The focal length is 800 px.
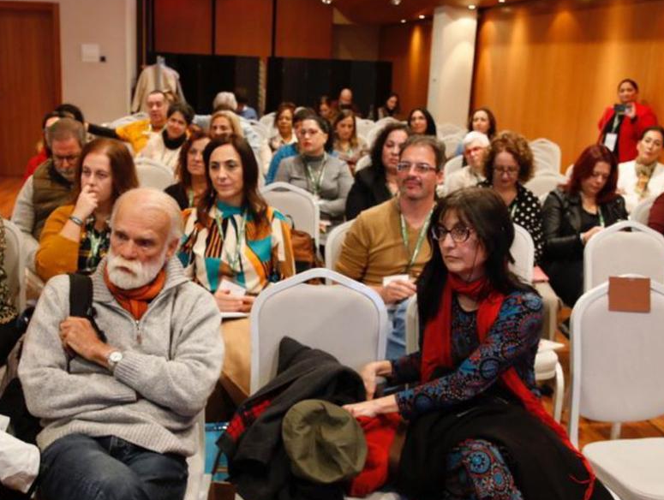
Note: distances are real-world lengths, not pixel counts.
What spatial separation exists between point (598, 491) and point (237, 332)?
1321 mm

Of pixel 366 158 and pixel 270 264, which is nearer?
pixel 270 264

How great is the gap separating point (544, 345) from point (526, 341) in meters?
1.02

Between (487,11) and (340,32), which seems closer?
(487,11)

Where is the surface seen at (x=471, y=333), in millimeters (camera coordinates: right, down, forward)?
(406, 244, 2333)

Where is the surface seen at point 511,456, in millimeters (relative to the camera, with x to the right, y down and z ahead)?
(478, 554, 2127)

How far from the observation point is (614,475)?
2.39 metres

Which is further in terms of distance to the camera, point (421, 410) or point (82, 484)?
point (421, 410)

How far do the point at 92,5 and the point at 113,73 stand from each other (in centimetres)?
87

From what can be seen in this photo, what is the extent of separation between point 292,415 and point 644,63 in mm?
8523

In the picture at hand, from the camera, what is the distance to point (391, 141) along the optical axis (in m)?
4.54

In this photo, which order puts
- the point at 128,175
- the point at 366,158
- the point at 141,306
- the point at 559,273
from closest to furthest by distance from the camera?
the point at 141,306, the point at 128,175, the point at 559,273, the point at 366,158

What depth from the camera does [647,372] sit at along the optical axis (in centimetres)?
270

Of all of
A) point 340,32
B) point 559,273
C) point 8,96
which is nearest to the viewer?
point 559,273

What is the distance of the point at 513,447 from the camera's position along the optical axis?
2125mm

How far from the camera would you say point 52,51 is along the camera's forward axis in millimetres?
10659

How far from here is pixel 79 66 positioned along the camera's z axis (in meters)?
10.5

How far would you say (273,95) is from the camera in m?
16.2

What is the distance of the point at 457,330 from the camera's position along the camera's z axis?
2.36 meters

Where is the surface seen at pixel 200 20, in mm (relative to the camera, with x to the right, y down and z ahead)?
(-2948, -5115, 18047)

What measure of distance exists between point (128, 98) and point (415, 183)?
8360 millimetres

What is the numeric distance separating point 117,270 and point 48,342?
0.91 ft

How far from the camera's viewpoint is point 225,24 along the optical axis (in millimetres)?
18091
